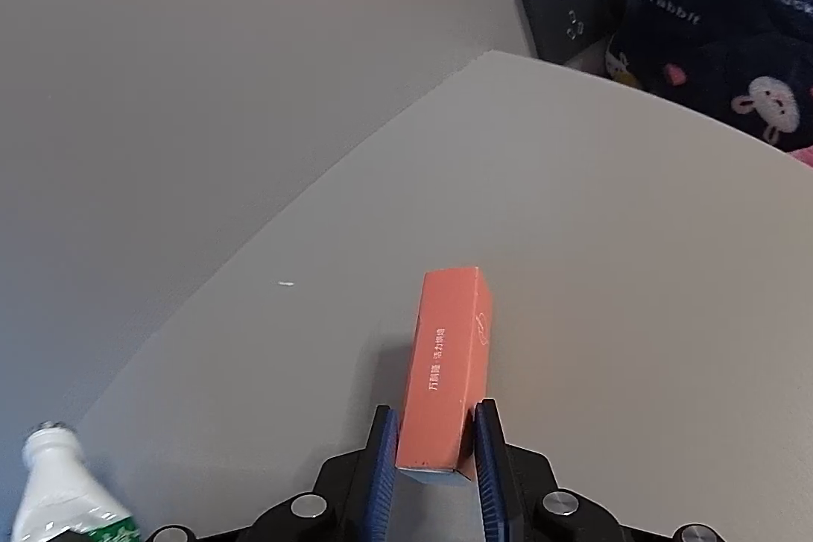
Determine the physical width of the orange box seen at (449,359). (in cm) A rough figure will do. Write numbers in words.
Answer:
Two centimetres.
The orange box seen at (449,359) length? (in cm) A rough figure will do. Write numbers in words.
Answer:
Seven centimetres.
